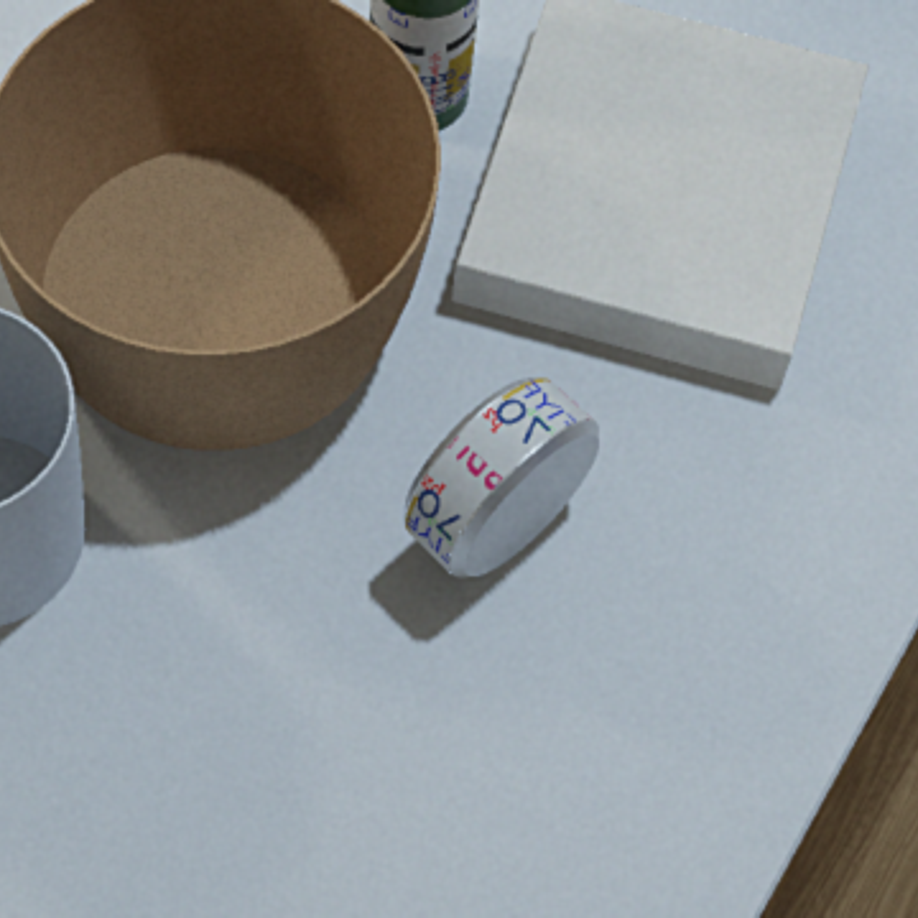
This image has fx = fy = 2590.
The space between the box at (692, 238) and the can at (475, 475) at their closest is 6 cm.
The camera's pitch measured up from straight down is 28°.
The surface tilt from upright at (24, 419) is 2°.
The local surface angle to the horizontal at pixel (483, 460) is 23°.
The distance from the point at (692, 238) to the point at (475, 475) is 18 cm.
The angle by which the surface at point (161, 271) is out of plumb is 90°.
